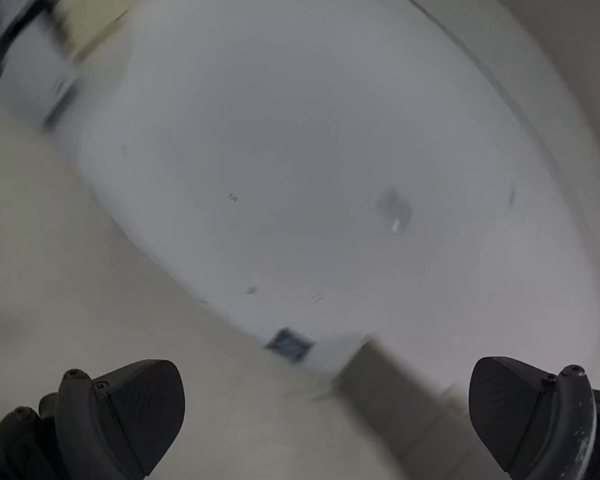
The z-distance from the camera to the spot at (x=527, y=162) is 1.47 m.
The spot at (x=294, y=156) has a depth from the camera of 1.20 m.
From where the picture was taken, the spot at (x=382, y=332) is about 1.26 m away.
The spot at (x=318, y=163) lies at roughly 1.22 m from the camera.
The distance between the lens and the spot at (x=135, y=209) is 1.09 m.
